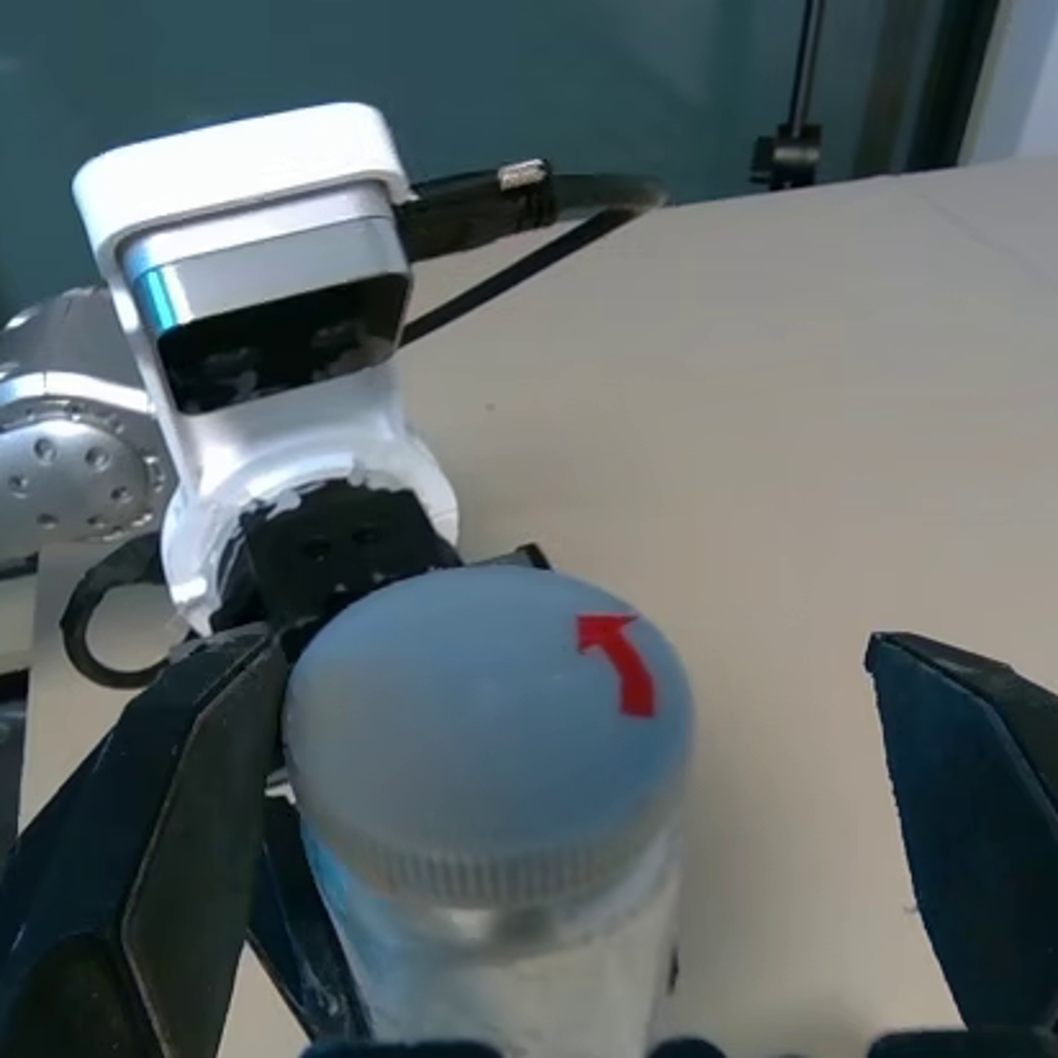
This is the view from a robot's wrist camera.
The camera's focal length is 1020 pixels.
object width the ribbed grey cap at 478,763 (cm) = 5
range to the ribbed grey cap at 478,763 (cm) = 12
